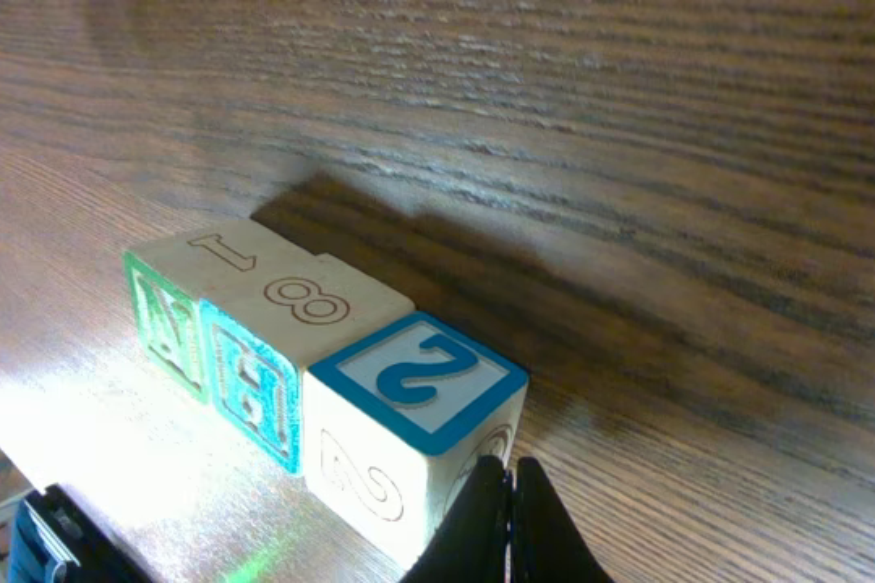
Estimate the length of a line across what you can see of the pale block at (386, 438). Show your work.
Actual span ~ 4.0 cm
Edges: (329, 504), (473, 340)
Span in the image = sqrt((473 - 329)**2 + (504 - 340)**2) = 218 px
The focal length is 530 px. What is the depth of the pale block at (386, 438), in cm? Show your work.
Distance = focal length * actual span / span in the image = 530 * 4.0 / 218 = 9.7 cm
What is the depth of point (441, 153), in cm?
9.6
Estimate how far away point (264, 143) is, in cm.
12.4
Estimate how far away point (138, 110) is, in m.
0.152
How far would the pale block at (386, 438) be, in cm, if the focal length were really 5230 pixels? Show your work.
Distance = focal length * actual span / span in the image = 5230 * 4.0 / 218 = 96.0 cm
